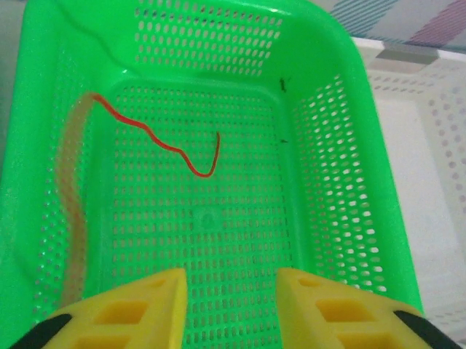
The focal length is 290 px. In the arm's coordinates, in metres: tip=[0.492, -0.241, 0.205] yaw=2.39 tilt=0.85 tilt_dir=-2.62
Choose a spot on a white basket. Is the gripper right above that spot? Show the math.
White basket: at (418, 83)
Where the gripper would land: (167, 280)
Gap right in the image: about 0.297 m
Gap up in the image: about 0.235 m
Image right, in the arm's axes = (cos(yaw), sin(yaw)) = (cos(2.39), sin(2.39)) = (-0.731, 0.683)
Image up, in the arm's axes = (-sin(yaw), cos(yaw)) = (-0.683, -0.731)
Move = gap right * image right + gap up * image up = 0.297 * (-0.731, 0.683) + 0.235 * (-0.683, -0.731) = (-0.378, 0.031) m
Target = tip + move = (0.492, -0.241) + (-0.378, 0.031) = (0.114, -0.210) m
Distance to move = sqrt((-0.378)^2 + 0.031^2) = 0.379 m
Lined up (within 0.02 m)? 0.379 >= 0.02, so no
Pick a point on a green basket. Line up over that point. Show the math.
Green basket: at (267, 74)
Where the gripper would land: (167, 280)
Gap right in the image: about 0.092 m
Gap up in the image: about 0.213 m
Image right, in the arm's axes = (cos(yaw), sin(yaw)) = (cos(2.39), sin(2.39)) = (-0.731, 0.683)
Image up, in the arm's axes = (-sin(yaw), cos(yaw)) = (-0.683, -0.731)
Move = gap right * image right + gap up * image up = 0.092 * (-0.731, 0.683) + 0.213 * (-0.683, -0.731) = (-0.213, -0.093) m
Target = tip + move = (0.492, -0.241) + (-0.213, -0.093) = (0.279, -0.334) m
Distance to move = sqrt((-0.213)^2 + (-0.093)^2) = 0.232 m
Already lined up (within 0.02 m)? 0.232 >= 0.02, so no
